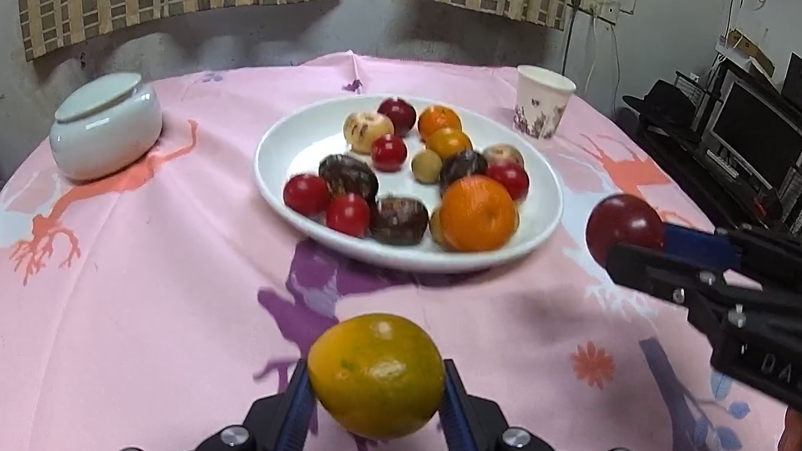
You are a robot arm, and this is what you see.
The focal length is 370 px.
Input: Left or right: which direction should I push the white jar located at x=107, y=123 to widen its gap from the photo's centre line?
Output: left
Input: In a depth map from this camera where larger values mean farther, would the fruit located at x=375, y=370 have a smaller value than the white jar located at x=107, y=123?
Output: yes
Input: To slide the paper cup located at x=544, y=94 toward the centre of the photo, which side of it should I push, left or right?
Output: right
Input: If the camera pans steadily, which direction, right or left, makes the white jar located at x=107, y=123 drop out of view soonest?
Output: right
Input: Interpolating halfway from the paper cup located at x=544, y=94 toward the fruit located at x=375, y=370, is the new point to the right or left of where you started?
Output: left
